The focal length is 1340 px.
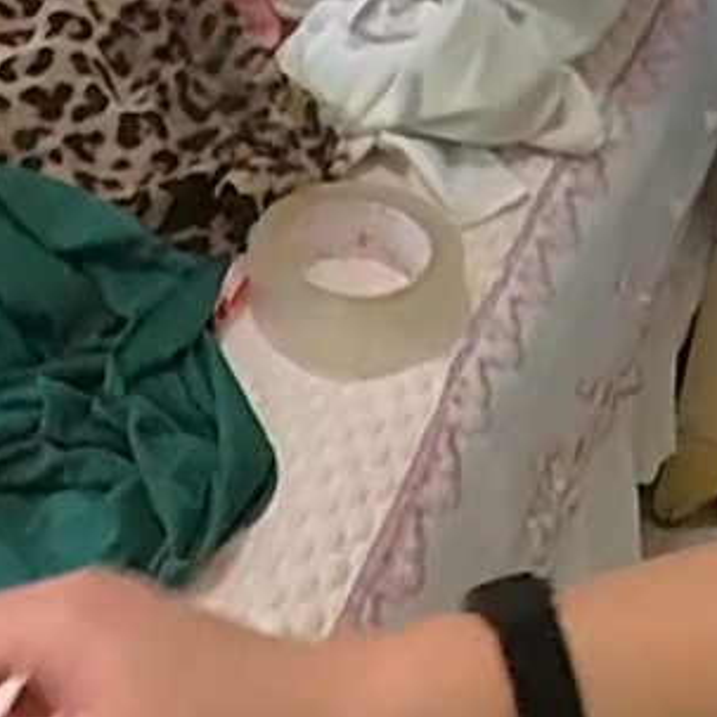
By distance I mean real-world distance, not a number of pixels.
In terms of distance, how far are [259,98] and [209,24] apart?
0.078 metres

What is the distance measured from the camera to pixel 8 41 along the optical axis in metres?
0.740

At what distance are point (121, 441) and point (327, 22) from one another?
1.053ft

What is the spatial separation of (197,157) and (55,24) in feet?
0.392

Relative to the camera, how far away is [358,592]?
60.1 centimetres

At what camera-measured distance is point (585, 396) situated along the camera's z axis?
2.772 ft

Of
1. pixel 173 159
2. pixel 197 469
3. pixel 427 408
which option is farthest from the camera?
pixel 173 159

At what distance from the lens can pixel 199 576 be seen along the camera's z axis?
1.861 feet

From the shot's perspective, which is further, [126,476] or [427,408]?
[427,408]

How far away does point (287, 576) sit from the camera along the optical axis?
0.592 meters

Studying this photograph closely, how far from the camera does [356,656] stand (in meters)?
0.405

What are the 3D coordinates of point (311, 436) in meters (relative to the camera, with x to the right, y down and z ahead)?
(-0.022, 0.036, 0.631)

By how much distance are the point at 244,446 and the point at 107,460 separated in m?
0.061

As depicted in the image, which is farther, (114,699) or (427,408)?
(427,408)

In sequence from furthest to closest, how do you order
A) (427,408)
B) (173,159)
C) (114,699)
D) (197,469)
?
(173,159)
(427,408)
(197,469)
(114,699)

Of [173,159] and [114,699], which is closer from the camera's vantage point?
[114,699]

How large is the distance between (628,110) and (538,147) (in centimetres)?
7.9

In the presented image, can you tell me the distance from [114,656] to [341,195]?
1.220 ft

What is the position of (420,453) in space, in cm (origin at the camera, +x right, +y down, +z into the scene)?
(2.8, 4.4, 64.2)

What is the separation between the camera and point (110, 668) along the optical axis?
39.3cm

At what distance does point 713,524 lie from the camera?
1.223m

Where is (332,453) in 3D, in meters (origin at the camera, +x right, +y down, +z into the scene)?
(-0.013, 0.043, 0.631)

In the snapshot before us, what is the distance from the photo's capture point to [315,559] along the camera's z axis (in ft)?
1.963
